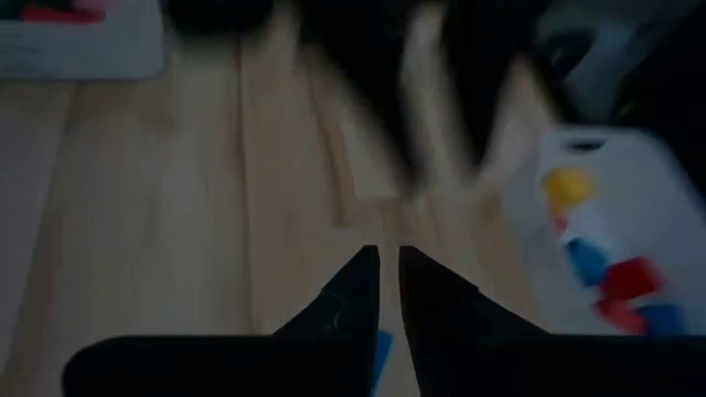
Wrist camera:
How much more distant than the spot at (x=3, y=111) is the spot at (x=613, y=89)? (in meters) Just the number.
1.849
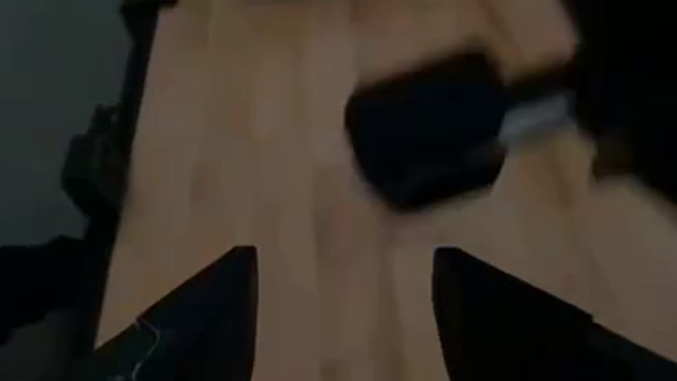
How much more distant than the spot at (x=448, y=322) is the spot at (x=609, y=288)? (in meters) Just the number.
0.285
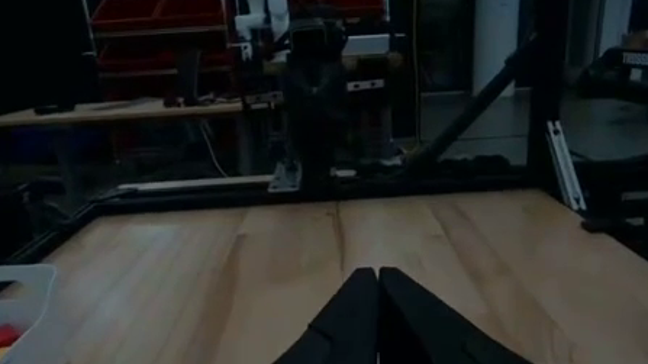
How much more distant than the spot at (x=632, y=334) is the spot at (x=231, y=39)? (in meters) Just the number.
3.376
